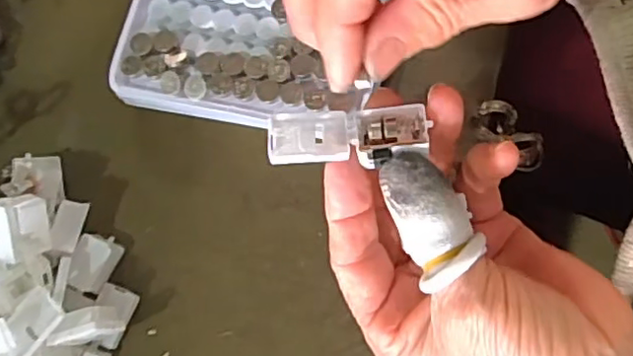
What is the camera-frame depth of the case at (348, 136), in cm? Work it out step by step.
Edge pixels: (267, 145), (429, 134)
True size parallel to the image plane ≈ 5.6 cm
Size in the image = √((429 - 267)² + (145 - 134)²) = 162 px
Focal length ≈ 620 px
Distance = focal length · true size / size in the image = 620 · 5.6 / 162 = 21.4 cm
